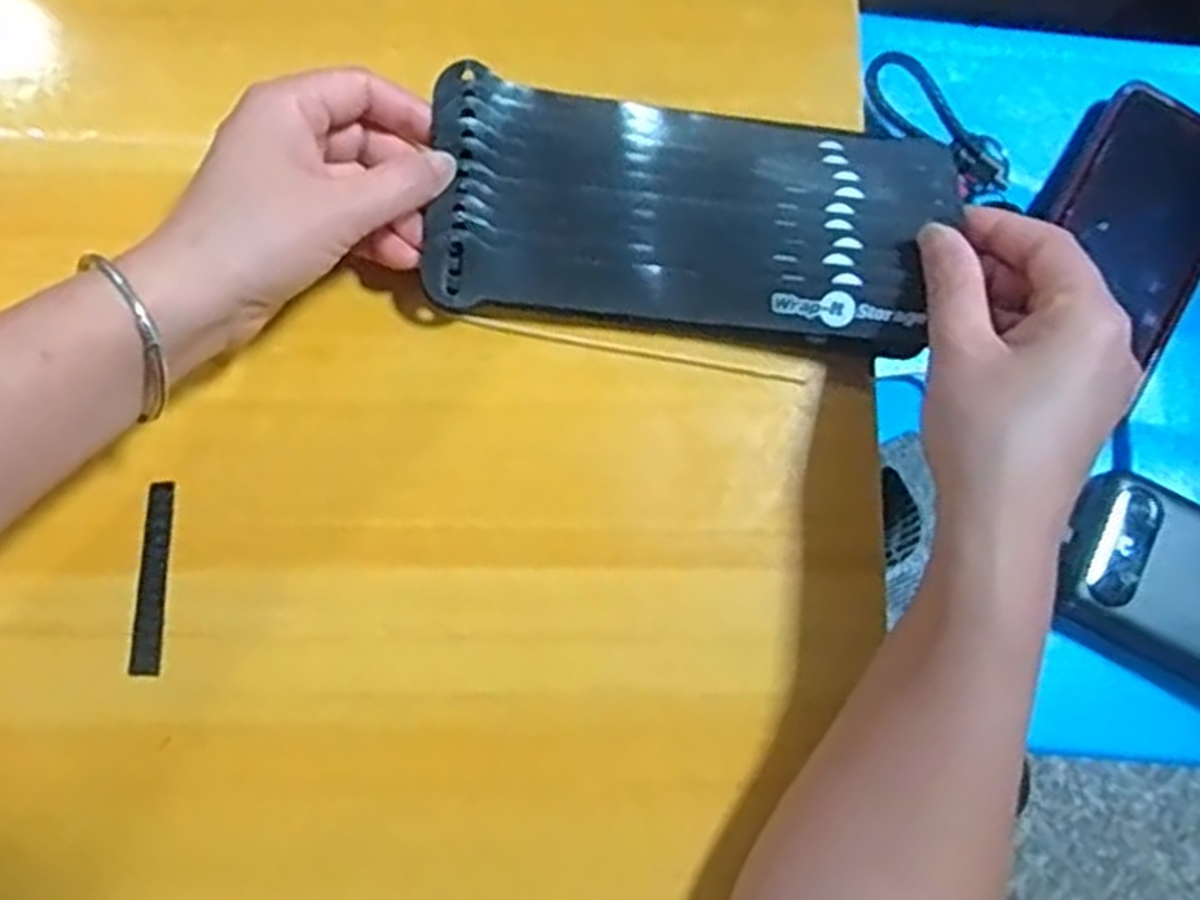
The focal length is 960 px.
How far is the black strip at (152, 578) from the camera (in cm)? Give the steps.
Edge pixels: (161, 482), (144, 676)
Physical span ≈ 7.4 cm
Apparent span = √((161 - 144)² + (676 - 482)²) = 195 px
Distance from the camera = focal length · physical span / apparent span = 960 · 7.4 / 195 = 36.4 cm
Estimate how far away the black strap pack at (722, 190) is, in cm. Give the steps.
Edge pixels: (433, 145), (962, 200)
Physical span ≈ 20.7 cm
Apparent span = √((962 - 433)² + (200 - 145)²) = 532 px
Distance from the camera = focal length · physical span / apparent span = 960 · 20.7 / 532 = 37.4 cm
